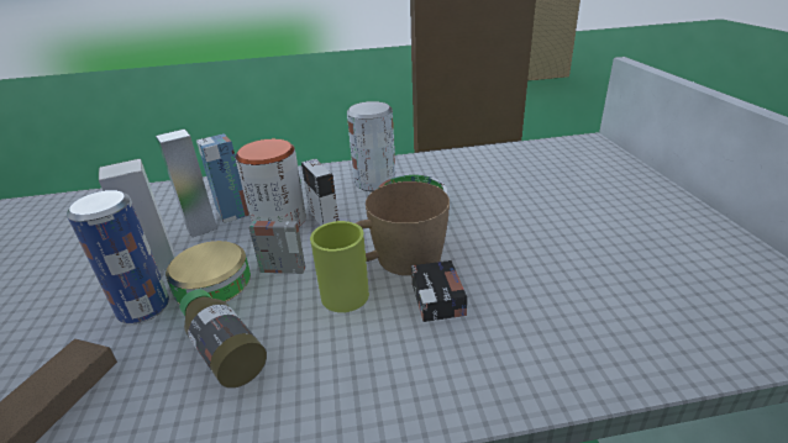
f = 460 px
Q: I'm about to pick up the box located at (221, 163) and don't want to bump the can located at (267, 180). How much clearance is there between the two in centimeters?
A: 1.6
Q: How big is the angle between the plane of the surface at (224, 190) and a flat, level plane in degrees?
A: 90
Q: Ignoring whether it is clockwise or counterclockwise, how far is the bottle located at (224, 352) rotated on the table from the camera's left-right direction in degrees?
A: 49
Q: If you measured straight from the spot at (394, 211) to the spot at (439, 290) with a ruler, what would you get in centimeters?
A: 14.3
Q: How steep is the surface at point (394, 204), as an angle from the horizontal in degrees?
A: 84
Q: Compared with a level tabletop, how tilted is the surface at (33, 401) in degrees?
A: 0
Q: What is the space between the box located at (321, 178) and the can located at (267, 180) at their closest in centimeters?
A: 0.7
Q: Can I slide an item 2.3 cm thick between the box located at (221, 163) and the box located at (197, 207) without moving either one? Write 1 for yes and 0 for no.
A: 0
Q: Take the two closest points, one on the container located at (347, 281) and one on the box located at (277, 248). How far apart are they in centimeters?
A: 4.0
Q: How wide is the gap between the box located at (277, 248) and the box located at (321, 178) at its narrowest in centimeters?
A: 8.0
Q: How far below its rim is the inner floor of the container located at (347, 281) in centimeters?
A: 7.5
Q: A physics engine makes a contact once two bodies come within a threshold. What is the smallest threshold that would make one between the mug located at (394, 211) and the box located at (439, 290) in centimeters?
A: 0.9
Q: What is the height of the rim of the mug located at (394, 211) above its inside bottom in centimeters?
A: 7.4
